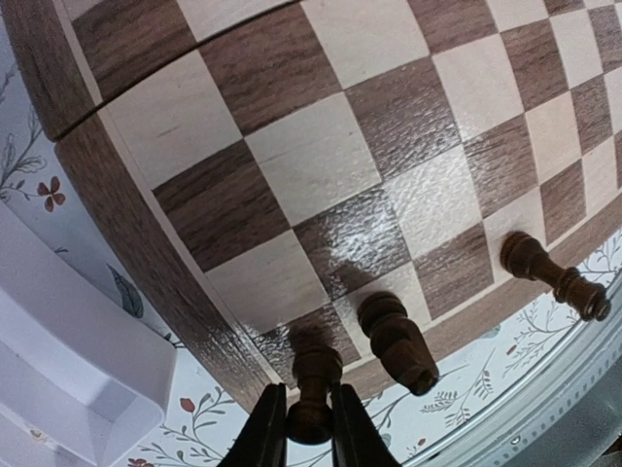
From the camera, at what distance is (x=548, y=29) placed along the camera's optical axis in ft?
0.284

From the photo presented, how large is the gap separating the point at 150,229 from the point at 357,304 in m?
0.071

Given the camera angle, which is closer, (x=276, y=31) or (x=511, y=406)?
(x=276, y=31)

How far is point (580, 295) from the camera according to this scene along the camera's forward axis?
0.252 ft

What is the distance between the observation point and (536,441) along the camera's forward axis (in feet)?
0.746

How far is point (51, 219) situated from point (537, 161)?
0.193 meters

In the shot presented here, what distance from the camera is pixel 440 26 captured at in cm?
8.3

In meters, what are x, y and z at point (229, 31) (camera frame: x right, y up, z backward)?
(-0.021, 0.053, -0.077)

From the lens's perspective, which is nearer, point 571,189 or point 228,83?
point 228,83

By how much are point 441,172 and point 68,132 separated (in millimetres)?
116

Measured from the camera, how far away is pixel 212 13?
0.244ft

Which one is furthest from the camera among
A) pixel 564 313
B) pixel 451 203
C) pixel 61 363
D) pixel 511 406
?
pixel 511 406

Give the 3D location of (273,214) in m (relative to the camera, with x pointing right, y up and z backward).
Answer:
(-0.010, 0.004, -0.095)

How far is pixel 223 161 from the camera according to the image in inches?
3.47

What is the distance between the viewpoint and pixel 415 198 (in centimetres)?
10.0

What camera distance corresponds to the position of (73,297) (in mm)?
104

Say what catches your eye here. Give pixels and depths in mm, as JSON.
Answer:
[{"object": "board", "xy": [320, 145], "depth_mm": 91}]

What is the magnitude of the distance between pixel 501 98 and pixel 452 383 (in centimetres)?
15.7
